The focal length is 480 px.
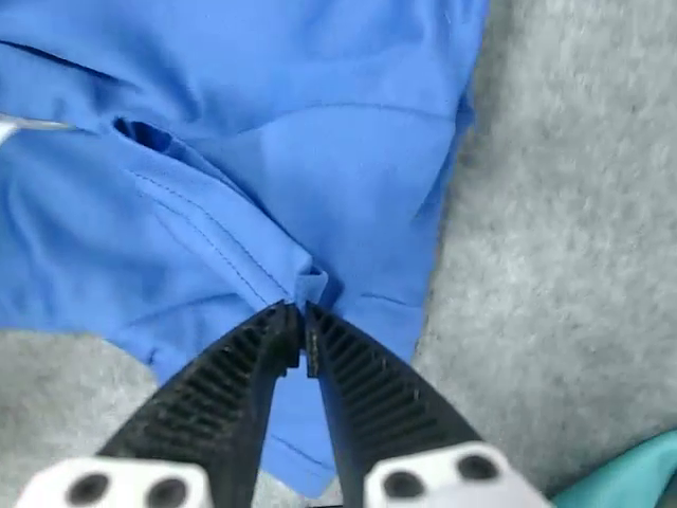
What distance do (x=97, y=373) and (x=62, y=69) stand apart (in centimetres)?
14.1

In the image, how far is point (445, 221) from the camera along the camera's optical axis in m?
0.211

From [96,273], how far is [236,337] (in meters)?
0.119

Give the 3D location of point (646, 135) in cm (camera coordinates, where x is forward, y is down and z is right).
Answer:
(19.9, -4.6, 13.0)

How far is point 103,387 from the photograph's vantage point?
0.785 ft

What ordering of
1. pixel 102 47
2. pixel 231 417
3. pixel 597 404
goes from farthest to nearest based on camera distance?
pixel 597 404 > pixel 102 47 > pixel 231 417

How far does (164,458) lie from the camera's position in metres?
0.080

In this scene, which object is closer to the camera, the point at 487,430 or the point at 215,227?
the point at 215,227

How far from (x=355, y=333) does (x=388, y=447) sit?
0.033 meters

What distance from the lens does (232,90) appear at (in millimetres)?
190

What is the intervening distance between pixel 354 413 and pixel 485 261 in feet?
0.455

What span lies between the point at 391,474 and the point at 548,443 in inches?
7.59

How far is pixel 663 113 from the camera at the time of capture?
0.645ft

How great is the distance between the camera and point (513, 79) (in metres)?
0.197

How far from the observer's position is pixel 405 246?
0.197 m

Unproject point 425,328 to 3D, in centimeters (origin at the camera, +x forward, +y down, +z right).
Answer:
(22.3, 3.8, 4.3)

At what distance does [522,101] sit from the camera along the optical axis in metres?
0.199

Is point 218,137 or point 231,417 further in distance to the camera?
point 218,137

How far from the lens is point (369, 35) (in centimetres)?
18.0

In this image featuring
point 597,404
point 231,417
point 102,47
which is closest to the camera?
point 231,417

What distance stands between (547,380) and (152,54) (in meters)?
0.222

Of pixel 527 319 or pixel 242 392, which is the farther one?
pixel 527 319

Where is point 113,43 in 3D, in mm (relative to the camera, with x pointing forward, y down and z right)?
(184, -77, -83)
